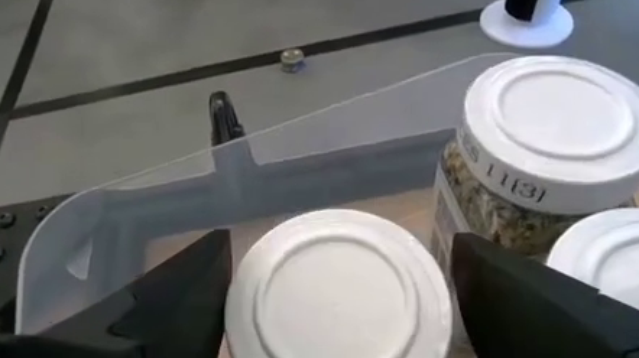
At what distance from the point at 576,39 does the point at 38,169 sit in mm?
1834

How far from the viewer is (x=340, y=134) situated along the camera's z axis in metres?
0.226

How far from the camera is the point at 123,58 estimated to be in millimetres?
1782

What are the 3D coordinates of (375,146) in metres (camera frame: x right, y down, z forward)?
(0.027, -0.016, 0.232)

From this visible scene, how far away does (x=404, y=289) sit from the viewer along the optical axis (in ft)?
0.290

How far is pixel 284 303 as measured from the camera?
8.8cm

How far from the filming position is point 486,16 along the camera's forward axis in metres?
1.685

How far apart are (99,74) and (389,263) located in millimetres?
1896

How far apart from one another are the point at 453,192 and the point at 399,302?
0.204 ft

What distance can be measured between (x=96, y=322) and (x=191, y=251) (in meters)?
0.030

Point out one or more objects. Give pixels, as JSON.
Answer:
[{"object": "clear tray", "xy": [153, 202]}]

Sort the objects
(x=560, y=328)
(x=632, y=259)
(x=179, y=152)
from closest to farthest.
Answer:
(x=560, y=328) < (x=632, y=259) < (x=179, y=152)

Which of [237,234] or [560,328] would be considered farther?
[237,234]

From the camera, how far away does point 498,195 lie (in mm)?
122

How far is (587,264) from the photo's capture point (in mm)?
92

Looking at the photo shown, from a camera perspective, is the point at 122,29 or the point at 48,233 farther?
the point at 122,29

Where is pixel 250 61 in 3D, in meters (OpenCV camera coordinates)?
(-0.252, -0.430, 1.689)

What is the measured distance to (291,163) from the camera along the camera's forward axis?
22.6cm
